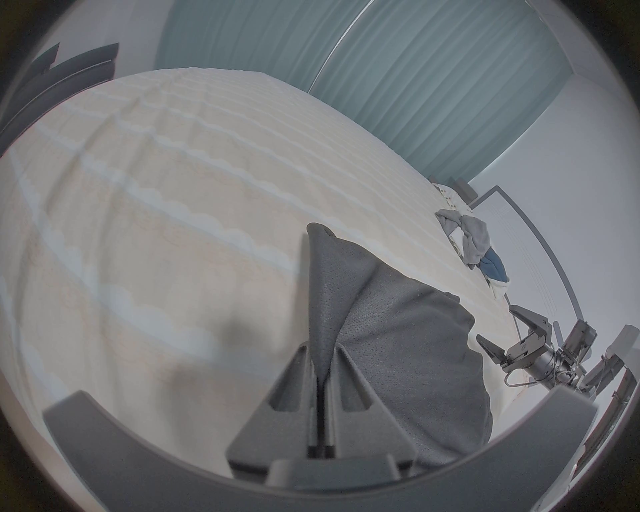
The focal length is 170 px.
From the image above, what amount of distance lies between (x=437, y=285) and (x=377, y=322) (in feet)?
0.67

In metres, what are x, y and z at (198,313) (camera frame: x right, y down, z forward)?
(-0.070, 0.033, 0.085)

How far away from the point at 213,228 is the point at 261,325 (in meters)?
0.08

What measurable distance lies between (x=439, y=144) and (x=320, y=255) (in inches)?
69.02

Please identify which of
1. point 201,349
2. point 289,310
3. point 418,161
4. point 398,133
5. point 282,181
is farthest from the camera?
point 418,161

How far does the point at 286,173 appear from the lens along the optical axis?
0.655 feet

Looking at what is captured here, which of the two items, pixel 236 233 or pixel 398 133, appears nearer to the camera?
pixel 236 233

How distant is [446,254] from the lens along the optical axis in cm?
38.0

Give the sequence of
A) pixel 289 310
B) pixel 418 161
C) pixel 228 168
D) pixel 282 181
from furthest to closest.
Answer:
pixel 418 161
pixel 282 181
pixel 228 168
pixel 289 310

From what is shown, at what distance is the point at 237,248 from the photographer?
4.68 inches

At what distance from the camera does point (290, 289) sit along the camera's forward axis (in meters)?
0.12

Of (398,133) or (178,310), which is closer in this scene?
(178,310)

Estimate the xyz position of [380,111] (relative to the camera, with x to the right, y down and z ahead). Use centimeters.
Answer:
(47.7, -111.6, 103.5)

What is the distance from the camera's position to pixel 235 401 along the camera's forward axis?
0.230ft

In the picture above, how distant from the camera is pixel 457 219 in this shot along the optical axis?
1.671 ft

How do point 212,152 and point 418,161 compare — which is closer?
point 212,152

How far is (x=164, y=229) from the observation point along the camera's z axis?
0.10 metres

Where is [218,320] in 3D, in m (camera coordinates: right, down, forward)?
(-0.059, 0.037, 0.089)

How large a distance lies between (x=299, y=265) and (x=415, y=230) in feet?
0.98

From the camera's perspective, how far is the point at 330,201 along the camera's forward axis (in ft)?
0.70

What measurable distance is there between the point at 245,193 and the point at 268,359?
140 millimetres

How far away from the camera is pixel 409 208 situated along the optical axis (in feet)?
1.30
